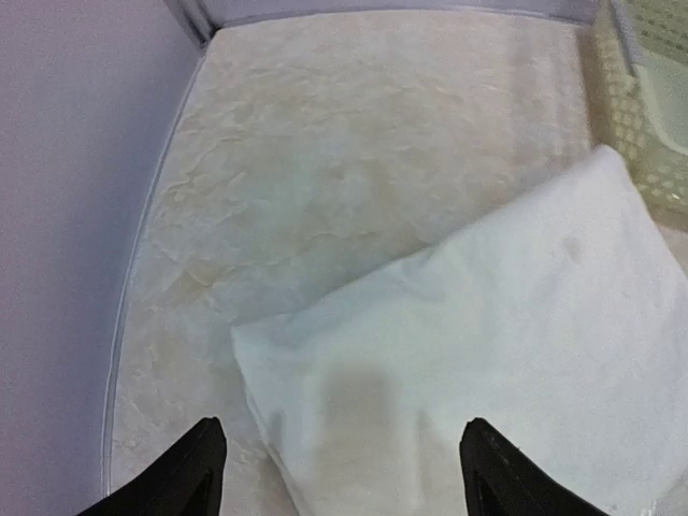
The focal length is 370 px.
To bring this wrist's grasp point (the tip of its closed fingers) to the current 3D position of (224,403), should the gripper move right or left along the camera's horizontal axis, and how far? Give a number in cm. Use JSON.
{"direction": "left", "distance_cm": 8.4}

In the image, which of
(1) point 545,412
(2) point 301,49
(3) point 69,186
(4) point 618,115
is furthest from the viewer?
(2) point 301,49

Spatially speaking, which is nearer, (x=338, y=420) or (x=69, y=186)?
(x=338, y=420)

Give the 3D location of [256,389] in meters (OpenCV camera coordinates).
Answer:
(-0.051, 0.082, 0.205)

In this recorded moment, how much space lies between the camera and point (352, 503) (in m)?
0.186

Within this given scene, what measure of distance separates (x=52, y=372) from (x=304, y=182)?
263 mm

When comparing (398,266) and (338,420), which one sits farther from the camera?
(398,266)

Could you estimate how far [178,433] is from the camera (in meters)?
0.235

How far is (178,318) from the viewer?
262 millimetres

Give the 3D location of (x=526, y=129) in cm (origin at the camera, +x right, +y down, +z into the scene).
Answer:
(14.6, -9.7, 25.3)

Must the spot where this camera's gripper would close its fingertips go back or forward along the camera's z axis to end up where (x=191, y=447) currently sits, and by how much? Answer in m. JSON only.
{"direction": "back", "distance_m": 0.019}

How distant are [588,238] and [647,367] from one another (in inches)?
3.63

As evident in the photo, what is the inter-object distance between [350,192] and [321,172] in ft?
0.097

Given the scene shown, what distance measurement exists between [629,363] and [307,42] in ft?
1.248

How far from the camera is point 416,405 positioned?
198 mm

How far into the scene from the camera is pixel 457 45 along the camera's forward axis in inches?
11.38

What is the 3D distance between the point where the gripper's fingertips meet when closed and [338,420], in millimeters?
115

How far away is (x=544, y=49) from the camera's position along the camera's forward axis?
0.272 m

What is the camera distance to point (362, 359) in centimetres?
20.3

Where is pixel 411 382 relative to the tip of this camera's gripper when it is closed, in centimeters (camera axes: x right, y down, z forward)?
(4.0, 2.3, 10.9)

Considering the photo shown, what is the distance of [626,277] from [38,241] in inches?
16.46

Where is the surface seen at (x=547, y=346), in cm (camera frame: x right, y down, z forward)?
(12.4, 5.7, 19.1)

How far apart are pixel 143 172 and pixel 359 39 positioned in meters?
0.246

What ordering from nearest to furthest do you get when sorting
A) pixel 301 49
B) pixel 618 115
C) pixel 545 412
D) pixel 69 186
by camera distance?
pixel 545 412 → pixel 618 115 → pixel 69 186 → pixel 301 49

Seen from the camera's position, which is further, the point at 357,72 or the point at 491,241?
the point at 357,72

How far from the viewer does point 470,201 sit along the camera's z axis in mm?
246

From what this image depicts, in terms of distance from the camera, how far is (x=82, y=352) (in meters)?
0.254
